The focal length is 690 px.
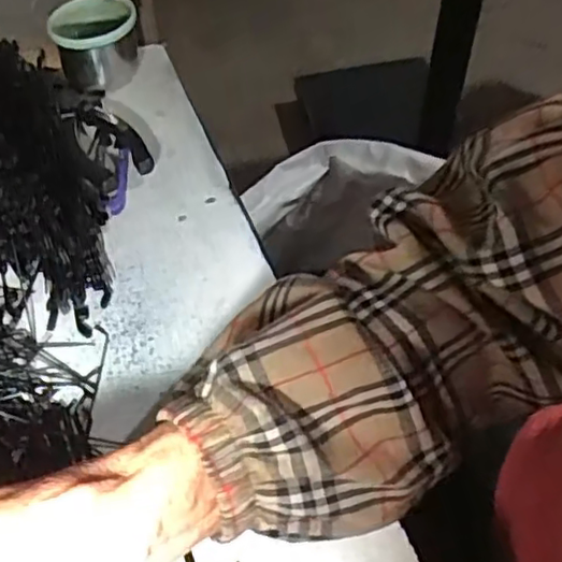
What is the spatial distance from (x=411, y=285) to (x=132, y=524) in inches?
6.33

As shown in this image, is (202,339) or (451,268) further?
(202,339)

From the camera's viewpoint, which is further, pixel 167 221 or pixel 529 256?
pixel 167 221

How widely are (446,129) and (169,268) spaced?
1.54m

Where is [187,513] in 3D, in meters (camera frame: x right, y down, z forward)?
(-0.037, 0.090, 0.260)

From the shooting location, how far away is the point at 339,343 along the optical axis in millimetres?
285

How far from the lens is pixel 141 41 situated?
0.61 m

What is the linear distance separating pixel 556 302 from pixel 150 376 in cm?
20.4

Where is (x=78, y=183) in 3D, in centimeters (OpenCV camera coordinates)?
(-14.1, -6.7, 46.3)

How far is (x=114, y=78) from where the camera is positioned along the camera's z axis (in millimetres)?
548

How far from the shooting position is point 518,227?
29.1 centimetres

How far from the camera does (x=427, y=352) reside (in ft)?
1.01

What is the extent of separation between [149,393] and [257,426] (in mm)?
121

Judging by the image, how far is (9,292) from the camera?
0.42 metres

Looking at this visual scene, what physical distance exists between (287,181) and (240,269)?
0.47m

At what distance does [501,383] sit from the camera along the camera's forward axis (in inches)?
13.70

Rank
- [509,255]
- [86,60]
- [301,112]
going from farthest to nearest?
[301,112], [86,60], [509,255]

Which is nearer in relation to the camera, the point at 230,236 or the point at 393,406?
the point at 393,406

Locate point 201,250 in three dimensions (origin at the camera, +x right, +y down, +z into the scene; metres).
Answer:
(-0.053, -0.019, 0.445)

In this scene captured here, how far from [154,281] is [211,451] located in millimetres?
185

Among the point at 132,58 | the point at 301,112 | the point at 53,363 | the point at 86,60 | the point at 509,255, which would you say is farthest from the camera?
the point at 301,112

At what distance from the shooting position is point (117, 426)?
1.160 feet

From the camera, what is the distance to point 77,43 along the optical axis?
51.6 centimetres
